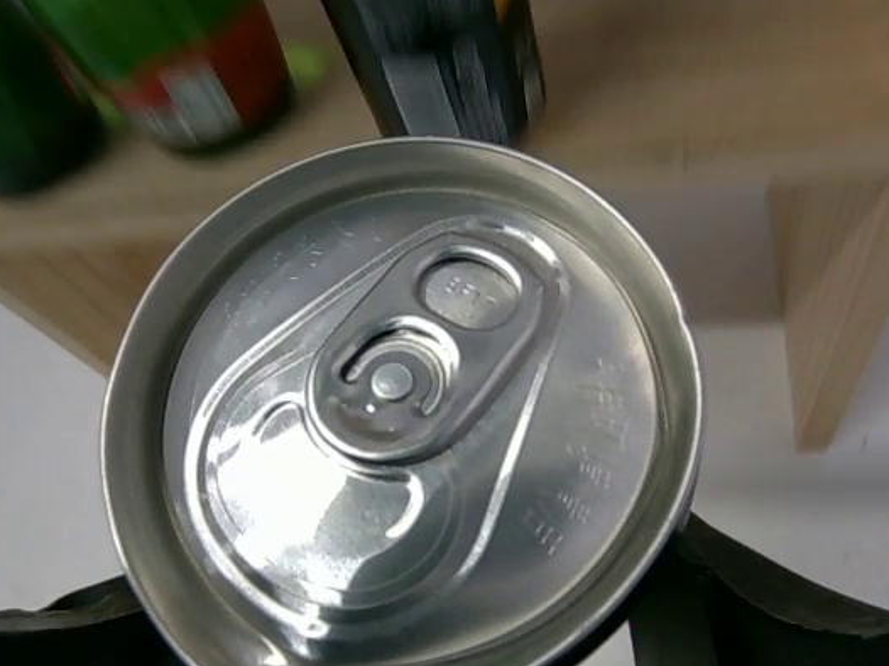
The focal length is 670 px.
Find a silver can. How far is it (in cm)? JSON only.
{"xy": [401, 416], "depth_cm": 9.0}
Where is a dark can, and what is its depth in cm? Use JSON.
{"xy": [447, 66], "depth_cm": 18.1}
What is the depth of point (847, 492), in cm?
34.9
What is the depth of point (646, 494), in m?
0.09
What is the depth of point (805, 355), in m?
0.34
